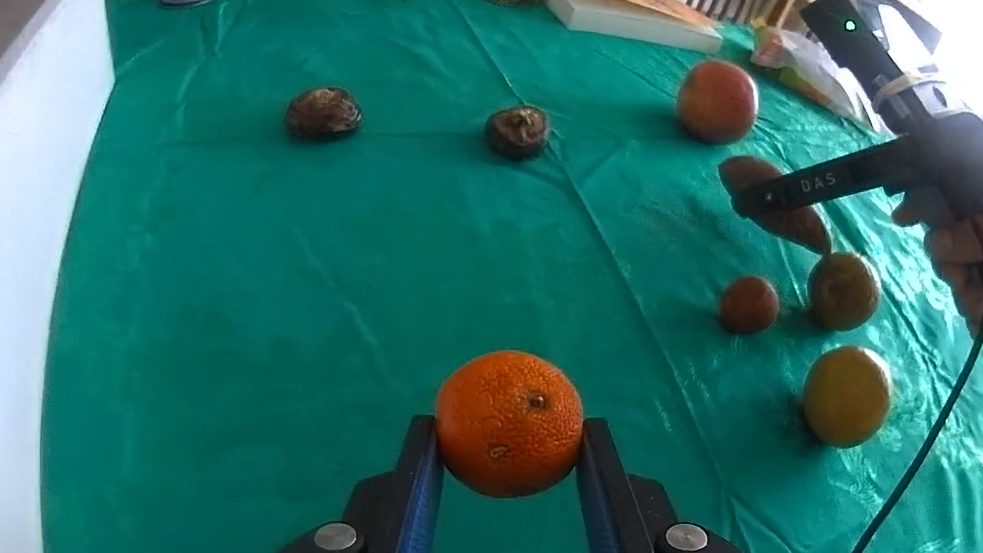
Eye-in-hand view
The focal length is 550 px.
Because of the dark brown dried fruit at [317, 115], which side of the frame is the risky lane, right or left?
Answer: left
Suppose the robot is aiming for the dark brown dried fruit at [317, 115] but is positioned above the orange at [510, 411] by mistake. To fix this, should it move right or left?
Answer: left
